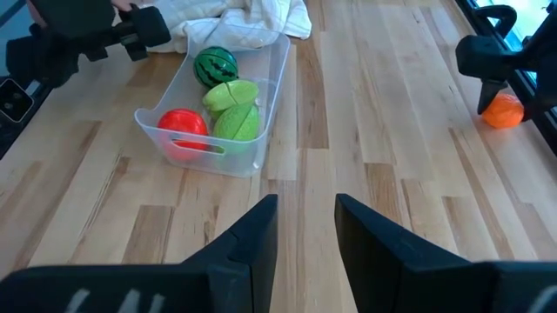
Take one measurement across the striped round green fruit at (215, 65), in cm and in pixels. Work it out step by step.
Actual span ~ 5.9 cm
Edge pixels: (194, 73), (234, 59)
Apparent span = sqrt((234 - 194)**2 + (73 - 59)**2) = 42 px
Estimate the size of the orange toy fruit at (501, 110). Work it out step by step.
Actual span ~ 4.6 cm
Edge pixels: (492, 102), (519, 124)
Apparent span = sqrt((519 - 492)**2 + (124 - 102)**2) = 35 px
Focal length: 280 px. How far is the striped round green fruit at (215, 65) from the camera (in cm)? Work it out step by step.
Depth = focal length * actual span / apparent span = 280 * 5.9 / 42 = 39.3 cm
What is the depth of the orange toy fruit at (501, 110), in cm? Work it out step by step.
Depth = focal length * actual span / apparent span = 280 * 4.6 / 35 = 36.8 cm
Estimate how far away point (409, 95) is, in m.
0.44
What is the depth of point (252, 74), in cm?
44.9
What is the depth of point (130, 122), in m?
0.38
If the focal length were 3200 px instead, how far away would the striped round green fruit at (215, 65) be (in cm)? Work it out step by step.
Depth = focal length * actual span / apparent span = 3200 * 5.9 / 42 = 449.5 cm
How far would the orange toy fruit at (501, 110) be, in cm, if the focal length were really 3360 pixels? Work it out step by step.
Depth = focal length * actual span / apparent span = 3360 * 4.6 / 35 = 441.6 cm
